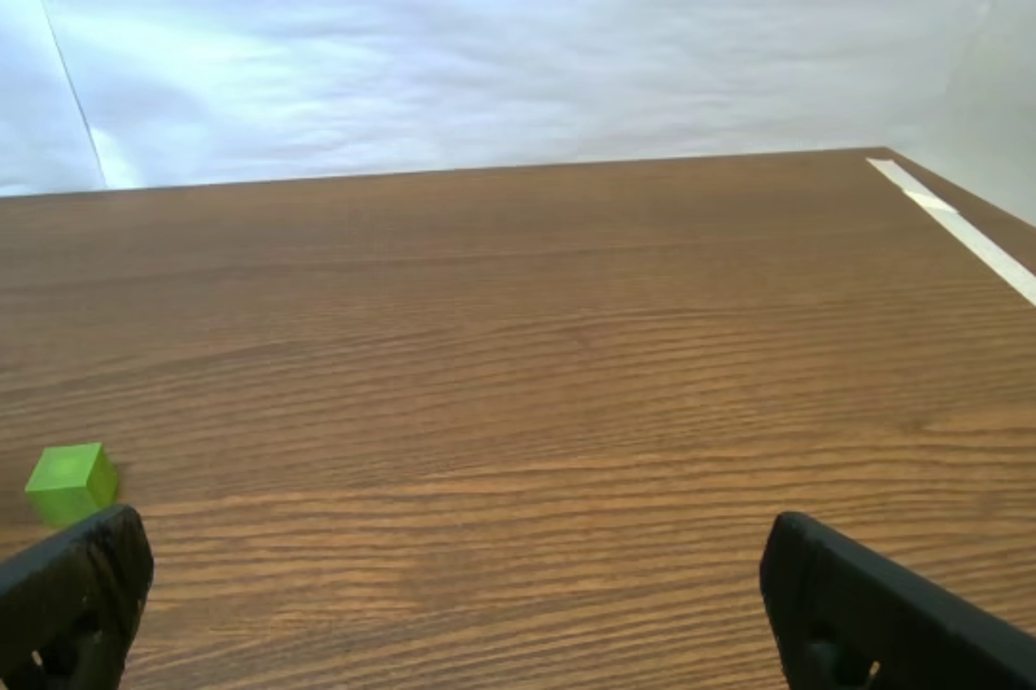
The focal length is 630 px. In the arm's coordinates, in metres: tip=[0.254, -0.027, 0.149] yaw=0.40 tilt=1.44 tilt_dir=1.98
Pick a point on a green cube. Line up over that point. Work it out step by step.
Green cube: pixel (73, 482)
Going straight down, the gripper lands: below the picture
Offset right in the picture ~ -0.178 m
Offset up in the picture ~ 0.129 m
Picture right, in the arm's axes = (cos(yaw), sin(yaw)) = (cos(0.40), sin(0.40)) = (0.921, 0.389)
Picture up, in the arm's axes = (-sin(yaw), cos(yaw)) = (-0.389, 0.921)
Move = offset right * picture right + offset up * picture up = -0.178 * (0.921, 0.389) + 0.129 * (-0.389, 0.921) = (-0.214, 0.050) m
New position = tip + move = (0.254, -0.027) + (-0.214, 0.050) = (0.040, 0.023) m
Distance to move = sqrt((-0.214)**2 + 0.050**2) = 0.220 m
Lined up already (within 0.02 m)? 0.220 >= 0.02, so no
